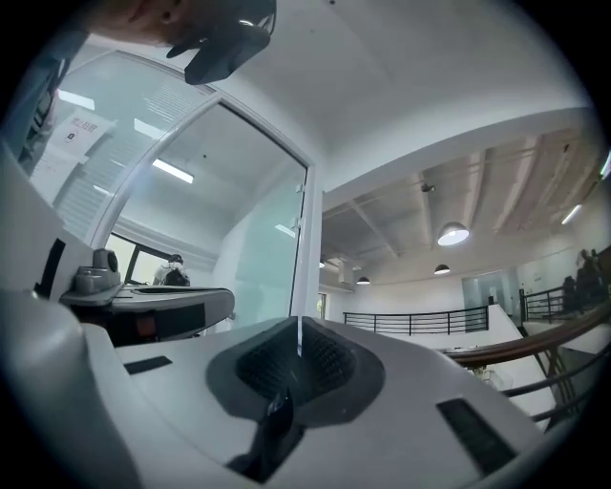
Looking from the camera, how much further away is the surface at (425, 283) than the surface at (203, 259)? Answer: 1.39 m.
Please compute the straight-line distance between the surface at (318, 134) and the surface at (242, 314). Answer: 1.99 m.
depth of the surface at (318, 134) Answer: 1.41 m.
From the camera's point of view, is the surface at (425, 304) or the surface at (377, 185) farther away? Answer: The surface at (425, 304).
